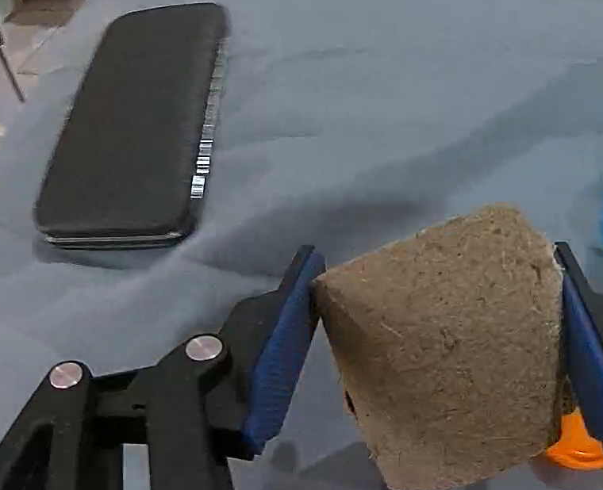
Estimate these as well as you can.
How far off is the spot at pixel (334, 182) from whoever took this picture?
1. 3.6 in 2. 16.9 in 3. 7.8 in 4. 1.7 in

3. 7.8 in

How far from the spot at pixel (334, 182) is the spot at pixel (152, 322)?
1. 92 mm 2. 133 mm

1. 92 mm

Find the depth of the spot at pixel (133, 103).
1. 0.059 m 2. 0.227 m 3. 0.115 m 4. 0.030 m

2. 0.227 m

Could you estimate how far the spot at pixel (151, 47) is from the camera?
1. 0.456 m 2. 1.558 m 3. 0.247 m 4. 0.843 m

3. 0.247 m

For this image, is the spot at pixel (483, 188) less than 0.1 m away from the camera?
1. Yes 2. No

2. No

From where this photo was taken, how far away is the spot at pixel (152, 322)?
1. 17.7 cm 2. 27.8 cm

1. 17.7 cm

